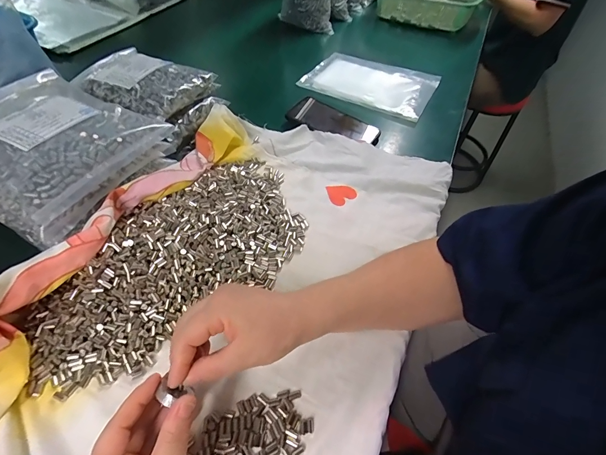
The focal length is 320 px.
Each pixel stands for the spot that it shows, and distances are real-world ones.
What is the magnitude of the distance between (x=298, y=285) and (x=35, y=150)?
0.318 m

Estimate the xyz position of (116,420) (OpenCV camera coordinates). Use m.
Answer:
(-0.129, 0.135, 0.222)

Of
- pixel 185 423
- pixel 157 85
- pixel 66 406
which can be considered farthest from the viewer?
pixel 157 85

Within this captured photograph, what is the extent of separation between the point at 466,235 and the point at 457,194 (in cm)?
140.7

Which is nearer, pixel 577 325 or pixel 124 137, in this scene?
pixel 577 325

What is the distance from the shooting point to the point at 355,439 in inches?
11.20

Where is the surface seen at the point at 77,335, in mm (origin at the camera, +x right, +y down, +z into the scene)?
(-223, 107, 316)

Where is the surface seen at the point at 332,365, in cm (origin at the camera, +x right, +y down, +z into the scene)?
(3.0, 14.0, 32.5)

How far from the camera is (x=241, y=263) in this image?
0.377m

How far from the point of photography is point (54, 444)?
26.8 centimetres

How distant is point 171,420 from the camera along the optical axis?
0.734ft

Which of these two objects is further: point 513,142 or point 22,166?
point 513,142

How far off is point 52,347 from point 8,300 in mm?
60

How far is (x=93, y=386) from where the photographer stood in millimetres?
298

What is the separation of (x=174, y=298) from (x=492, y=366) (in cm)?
31.2

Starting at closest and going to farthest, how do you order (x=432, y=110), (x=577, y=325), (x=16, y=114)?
(x=577, y=325) < (x=16, y=114) < (x=432, y=110)

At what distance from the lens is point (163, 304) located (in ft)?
1.114

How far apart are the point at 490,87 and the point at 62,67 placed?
1258 mm

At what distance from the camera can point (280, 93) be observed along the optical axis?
89.2 centimetres

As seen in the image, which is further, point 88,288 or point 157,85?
point 157,85

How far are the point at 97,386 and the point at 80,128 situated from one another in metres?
0.281

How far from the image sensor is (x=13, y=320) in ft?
1.059

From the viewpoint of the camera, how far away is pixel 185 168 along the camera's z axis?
45.2cm
